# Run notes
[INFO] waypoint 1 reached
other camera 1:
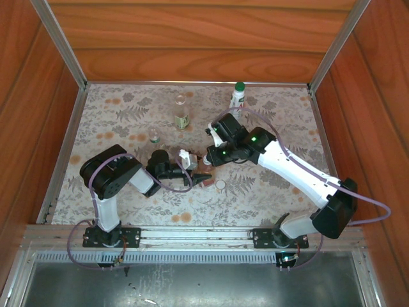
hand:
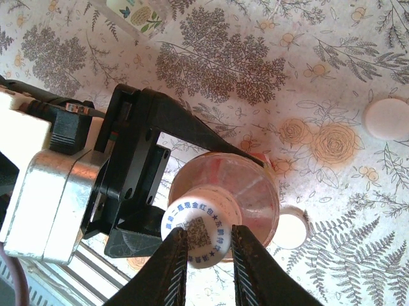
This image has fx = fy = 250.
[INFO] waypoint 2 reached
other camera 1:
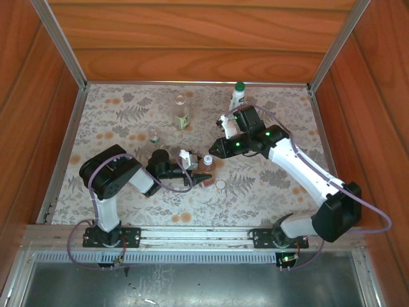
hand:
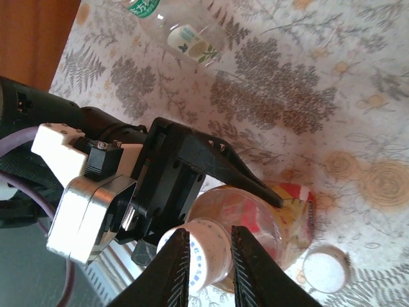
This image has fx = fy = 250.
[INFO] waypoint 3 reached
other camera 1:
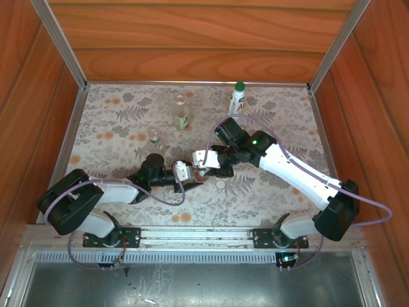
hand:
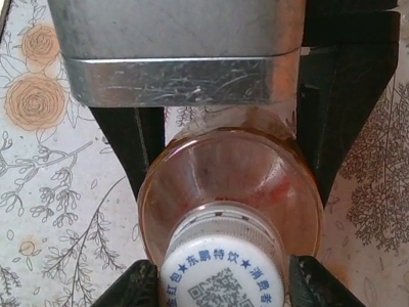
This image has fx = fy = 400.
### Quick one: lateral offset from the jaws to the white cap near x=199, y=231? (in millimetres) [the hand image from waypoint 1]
In the left-right direction, the white cap near x=199, y=231 is displaced from the claw by 4 mm to the left.

